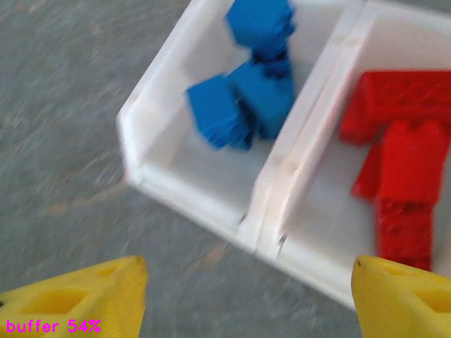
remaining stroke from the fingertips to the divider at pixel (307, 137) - 0.094 meters
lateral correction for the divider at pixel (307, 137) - right
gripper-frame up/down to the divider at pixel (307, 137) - up 0.007 meters
